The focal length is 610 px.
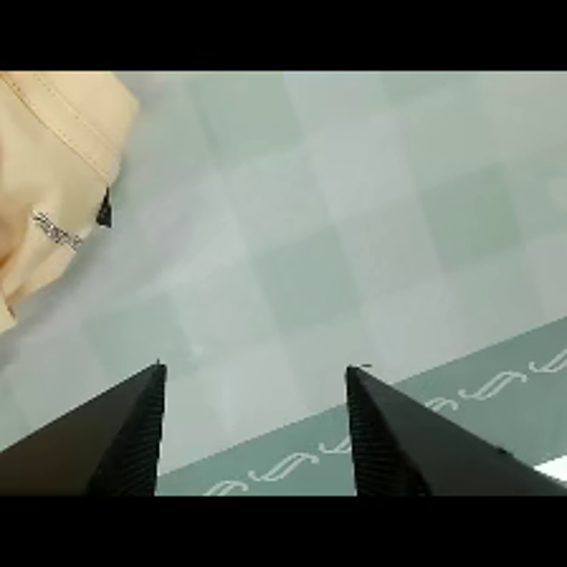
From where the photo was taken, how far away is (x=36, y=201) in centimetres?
22.7

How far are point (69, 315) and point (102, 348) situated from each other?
20mm

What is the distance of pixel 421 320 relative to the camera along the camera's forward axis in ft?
0.91

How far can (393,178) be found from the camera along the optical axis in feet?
0.88

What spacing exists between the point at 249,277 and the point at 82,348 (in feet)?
0.26

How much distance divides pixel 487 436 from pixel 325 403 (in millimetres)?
81

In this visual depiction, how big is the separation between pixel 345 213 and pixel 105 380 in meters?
0.13

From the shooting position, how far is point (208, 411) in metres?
0.28

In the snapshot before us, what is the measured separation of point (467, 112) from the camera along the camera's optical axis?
0.27 metres

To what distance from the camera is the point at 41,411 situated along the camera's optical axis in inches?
10.60

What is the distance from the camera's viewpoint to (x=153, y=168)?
0.26 m

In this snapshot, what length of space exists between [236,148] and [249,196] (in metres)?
0.02

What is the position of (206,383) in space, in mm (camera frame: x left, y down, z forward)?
(26, 41, 274)

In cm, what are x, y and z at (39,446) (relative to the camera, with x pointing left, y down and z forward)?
(3.0, 2.0, 8.0)

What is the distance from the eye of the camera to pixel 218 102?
0.26 m

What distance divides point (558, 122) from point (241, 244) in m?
0.15

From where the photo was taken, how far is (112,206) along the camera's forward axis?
260 mm

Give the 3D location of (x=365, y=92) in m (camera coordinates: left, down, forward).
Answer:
(-0.044, -0.086, 0.261)
